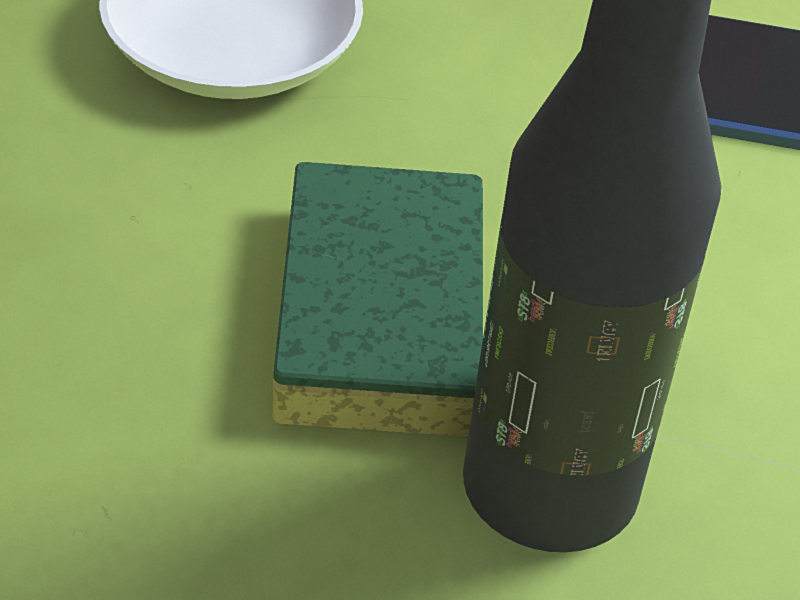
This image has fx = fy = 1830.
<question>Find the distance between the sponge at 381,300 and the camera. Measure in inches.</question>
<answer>24.8</answer>
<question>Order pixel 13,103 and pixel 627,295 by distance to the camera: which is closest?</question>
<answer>pixel 627,295</answer>
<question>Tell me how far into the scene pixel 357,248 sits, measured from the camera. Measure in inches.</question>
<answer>25.5</answer>
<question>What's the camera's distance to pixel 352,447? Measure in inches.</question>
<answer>24.4</answer>
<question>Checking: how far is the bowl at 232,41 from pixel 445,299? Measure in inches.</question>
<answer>7.4</answer>
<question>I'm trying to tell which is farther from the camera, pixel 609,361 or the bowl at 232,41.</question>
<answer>bowl at 232,41</answer>
